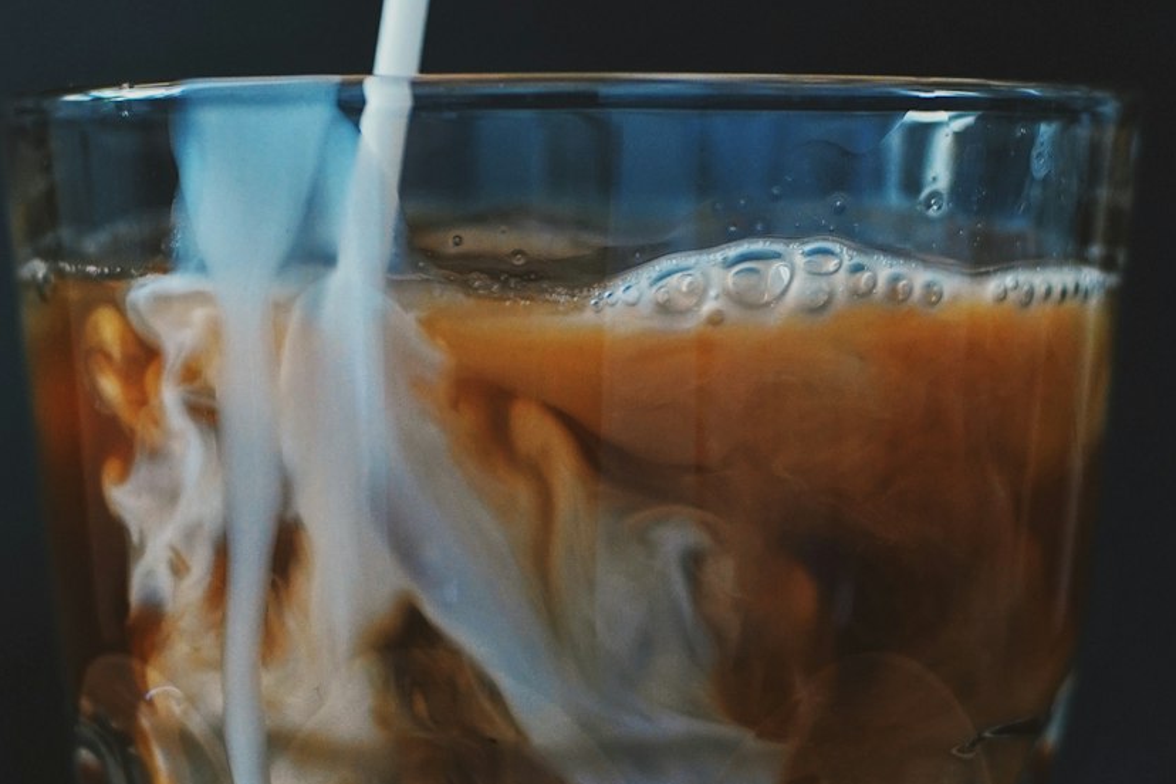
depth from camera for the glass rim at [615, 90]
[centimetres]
~30.5 cm
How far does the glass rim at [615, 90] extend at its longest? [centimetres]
~8.5 cm
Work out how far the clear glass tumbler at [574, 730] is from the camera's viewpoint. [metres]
~0.315 m
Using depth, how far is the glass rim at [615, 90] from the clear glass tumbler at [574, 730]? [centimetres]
~4.9 cm
